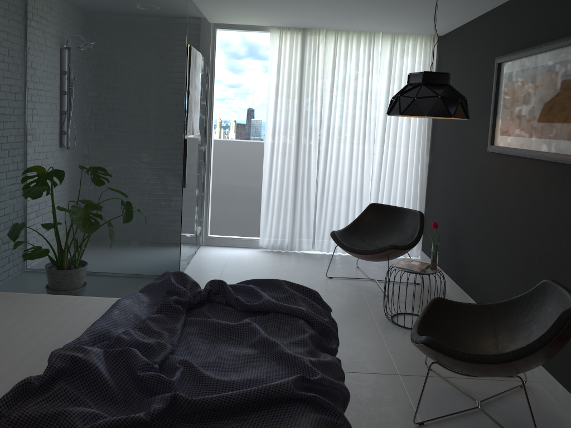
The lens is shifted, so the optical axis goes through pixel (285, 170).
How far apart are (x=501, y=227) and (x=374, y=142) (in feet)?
6.82

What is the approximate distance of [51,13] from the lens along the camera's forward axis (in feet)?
13.9

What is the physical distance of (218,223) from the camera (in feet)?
18.7

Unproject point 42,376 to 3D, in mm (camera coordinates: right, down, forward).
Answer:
(-761, 647, 1543)

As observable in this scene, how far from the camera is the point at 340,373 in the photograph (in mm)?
2110

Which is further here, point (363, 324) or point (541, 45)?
point (363, 324)

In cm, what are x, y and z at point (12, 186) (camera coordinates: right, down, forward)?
(-232, 14, 419)

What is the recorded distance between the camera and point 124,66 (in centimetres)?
428

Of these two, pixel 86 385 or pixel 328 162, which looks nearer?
pixel 86 385

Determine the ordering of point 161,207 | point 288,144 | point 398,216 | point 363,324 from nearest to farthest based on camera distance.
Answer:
point 363,324 → point 161,207 → point 398,216 → point 288,144

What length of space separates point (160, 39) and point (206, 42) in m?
1.20

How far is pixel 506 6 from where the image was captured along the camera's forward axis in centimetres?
375

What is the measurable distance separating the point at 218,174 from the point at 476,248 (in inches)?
114

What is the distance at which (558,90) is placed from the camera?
295cm

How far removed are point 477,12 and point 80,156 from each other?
3647 mm

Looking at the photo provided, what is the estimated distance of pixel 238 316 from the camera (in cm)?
238

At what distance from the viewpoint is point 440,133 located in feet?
17.0

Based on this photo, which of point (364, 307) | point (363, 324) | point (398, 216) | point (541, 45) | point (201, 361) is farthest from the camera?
point (398, 216)

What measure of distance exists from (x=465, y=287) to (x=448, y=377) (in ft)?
4.59

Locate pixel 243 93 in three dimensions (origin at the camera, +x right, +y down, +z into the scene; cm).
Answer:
(-47, -86, 555)

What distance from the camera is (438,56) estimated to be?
5.39 meters

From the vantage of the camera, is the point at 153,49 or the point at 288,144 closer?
the point at 153,49

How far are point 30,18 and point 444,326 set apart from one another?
13.3 feet
